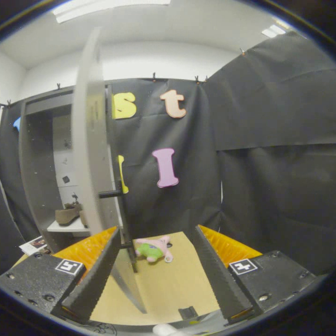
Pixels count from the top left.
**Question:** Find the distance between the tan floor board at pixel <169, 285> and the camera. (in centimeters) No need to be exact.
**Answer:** 46 centimeters

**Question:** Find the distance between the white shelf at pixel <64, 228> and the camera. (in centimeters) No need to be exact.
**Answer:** 47 centimeters

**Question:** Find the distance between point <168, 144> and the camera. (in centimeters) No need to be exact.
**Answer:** 110 centimeters

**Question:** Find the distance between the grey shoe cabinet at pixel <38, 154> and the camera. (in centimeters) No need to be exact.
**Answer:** 50 centimeters

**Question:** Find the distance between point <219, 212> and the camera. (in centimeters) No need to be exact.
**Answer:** 119 centimeters

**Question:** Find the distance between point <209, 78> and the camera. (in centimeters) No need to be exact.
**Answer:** 105 centimeters

